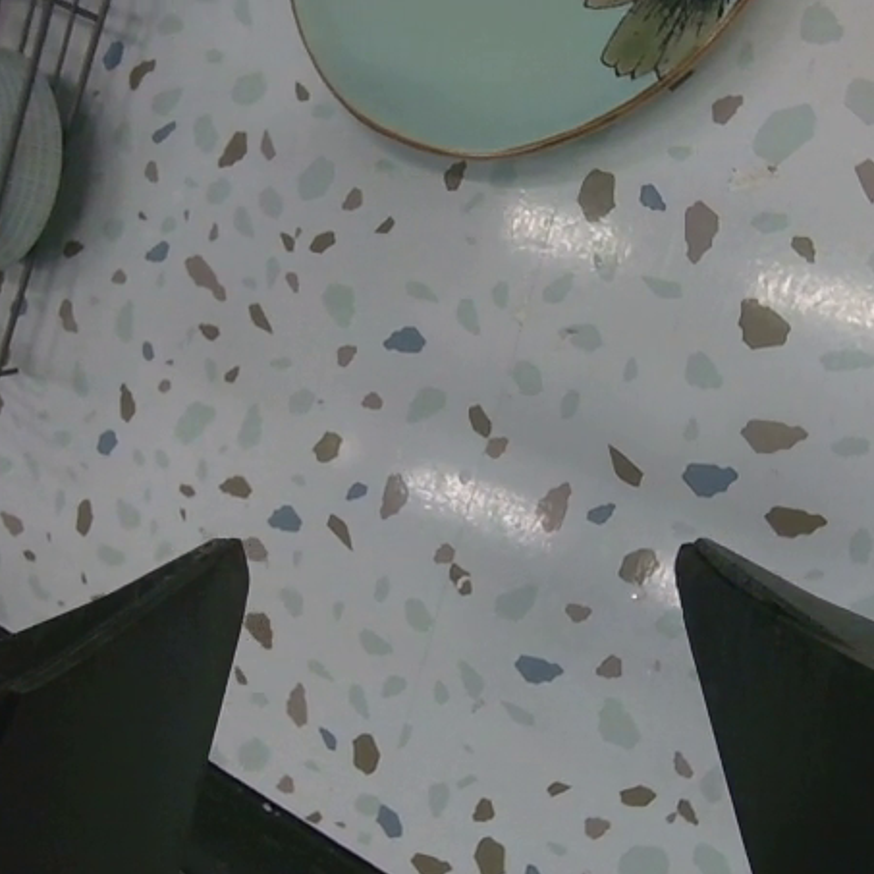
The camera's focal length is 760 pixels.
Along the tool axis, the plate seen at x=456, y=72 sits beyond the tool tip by 9 in.
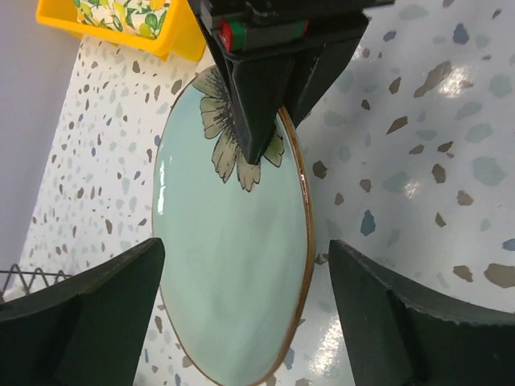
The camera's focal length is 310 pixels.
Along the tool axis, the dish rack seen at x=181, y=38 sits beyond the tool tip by 10 in.
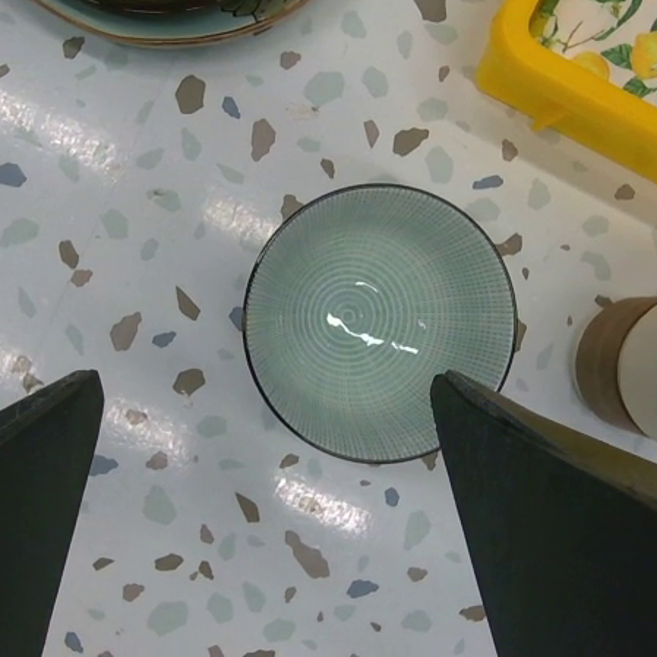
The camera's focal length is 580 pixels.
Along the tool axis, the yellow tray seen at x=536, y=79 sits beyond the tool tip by 6 in.
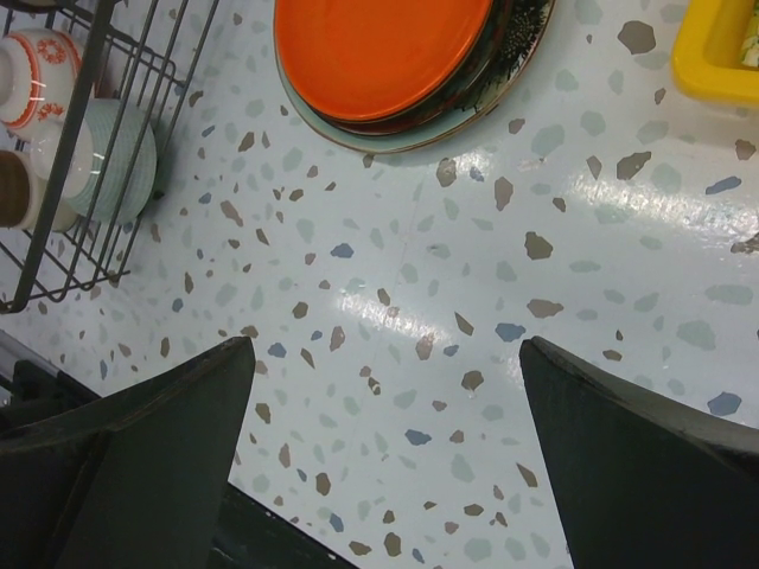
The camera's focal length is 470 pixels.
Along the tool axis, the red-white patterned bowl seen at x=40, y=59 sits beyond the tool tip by 13 in.
